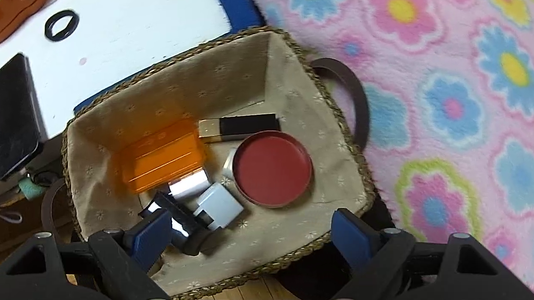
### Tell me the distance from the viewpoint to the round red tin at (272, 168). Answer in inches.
Around 12.1 in.

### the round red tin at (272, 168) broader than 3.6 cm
Yep.

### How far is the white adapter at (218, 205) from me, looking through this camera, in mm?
Around 284 mm.

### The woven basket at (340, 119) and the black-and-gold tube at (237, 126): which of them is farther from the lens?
The black-and-gold tube.

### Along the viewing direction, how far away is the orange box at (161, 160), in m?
Around 0.317 m.

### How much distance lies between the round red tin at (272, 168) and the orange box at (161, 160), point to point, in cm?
Around 11.3 cm.

